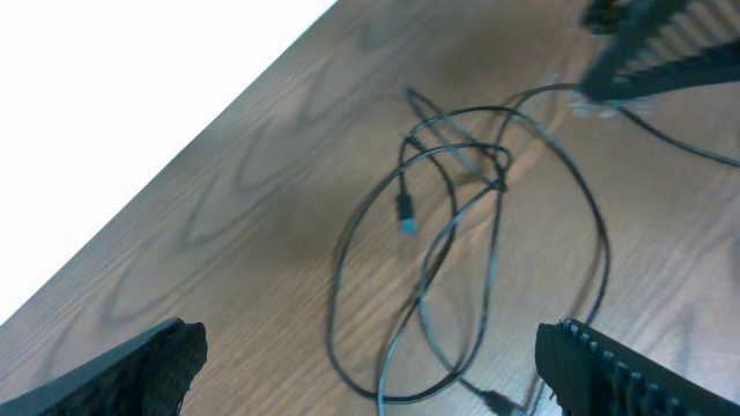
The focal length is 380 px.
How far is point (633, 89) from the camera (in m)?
0.149
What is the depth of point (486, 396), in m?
0.326
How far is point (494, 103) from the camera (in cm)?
42.9
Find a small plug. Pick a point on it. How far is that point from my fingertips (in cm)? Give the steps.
Where the fingertips would meet: at (368, 341), depth: about 9.5 cm
Small plug: at (405, 203), depth: about 39.7 cm
Forward = object depth - fingertip depth = 39.7 - 9.5 = 30.2 cm
Right of the fingertips: about 3.5 cm
Down from the fingertips: about -3.9 cm
Total distance = sqrt(forward^2 + right^2 + down^2) = sqrt(30.2^2 + 3.5^2 + (-3.9)^2) = 30.7 cm
